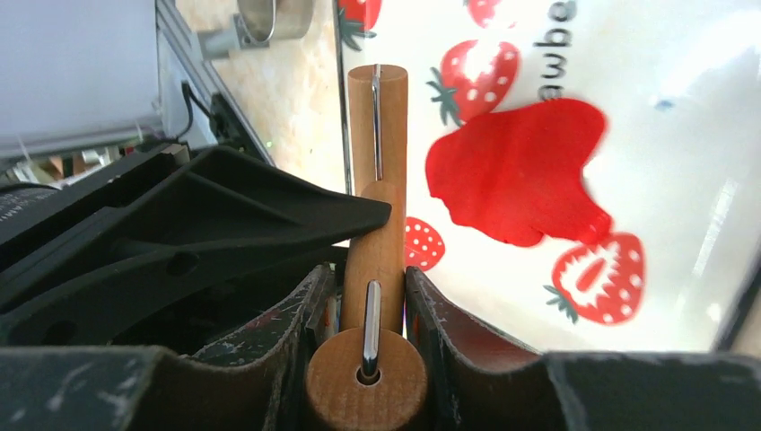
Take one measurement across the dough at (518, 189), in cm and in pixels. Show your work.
Physical span ~ 8.3 cm
Edge pixels: (514, 109), (521, 246)
Span in the image = sqrt((521 - 514)**2 + (246 - 109)**2) = 137 px
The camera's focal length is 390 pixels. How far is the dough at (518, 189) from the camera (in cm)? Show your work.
Depth = focal length * physical span / span in the image = 390 * 8.3 / 137 = 23.6 cm
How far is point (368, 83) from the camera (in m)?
0.152
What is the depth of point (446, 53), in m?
0.238
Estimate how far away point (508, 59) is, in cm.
21.1
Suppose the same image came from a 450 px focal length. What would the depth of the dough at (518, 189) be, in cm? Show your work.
Depth = focal length * physical span / span in the image = 450 * 8.3 / 137 = 27.3 cm
